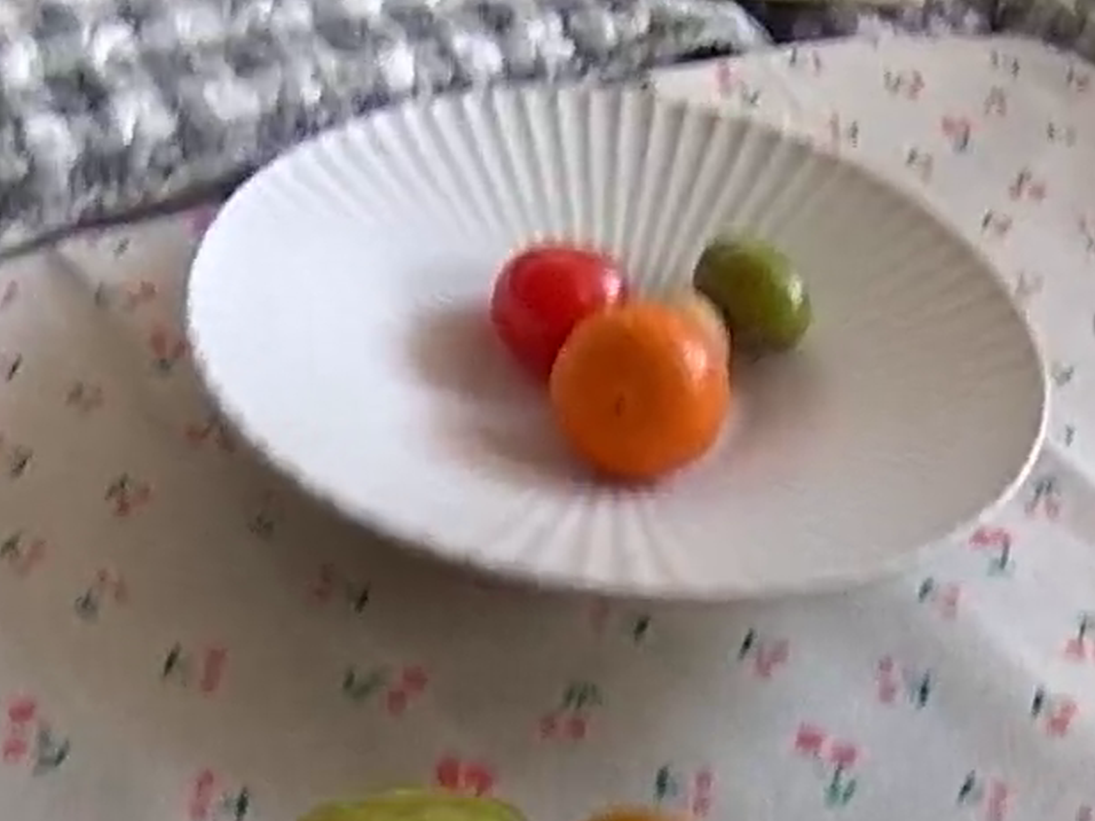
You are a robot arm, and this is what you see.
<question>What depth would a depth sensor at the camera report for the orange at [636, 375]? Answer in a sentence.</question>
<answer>The orange at [636, 375] sits about 30.2 cm away.</answer>
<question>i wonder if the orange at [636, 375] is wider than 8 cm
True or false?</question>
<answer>false</answer>
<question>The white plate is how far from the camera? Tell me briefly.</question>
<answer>About 34.4 cm from the camera.</answer>
